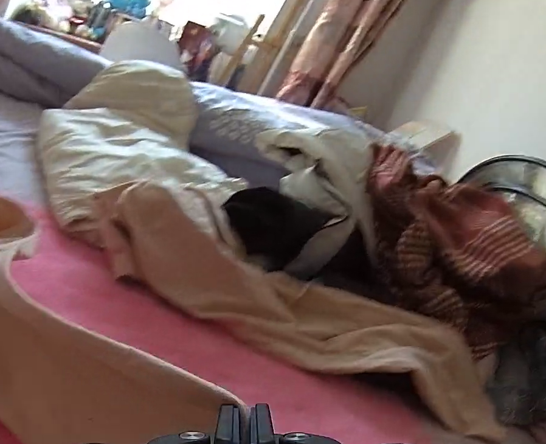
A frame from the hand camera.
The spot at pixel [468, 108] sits 1.84 m from the camera.
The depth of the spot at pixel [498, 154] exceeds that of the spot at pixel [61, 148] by 0.93 m.
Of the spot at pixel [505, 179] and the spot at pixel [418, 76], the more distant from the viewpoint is the spot at pixel [418, 76].
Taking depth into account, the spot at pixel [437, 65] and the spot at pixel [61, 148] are 2.07 m apart.
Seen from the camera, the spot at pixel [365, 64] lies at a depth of 2.37 m.
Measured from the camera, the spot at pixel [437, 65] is 2.19 m away.
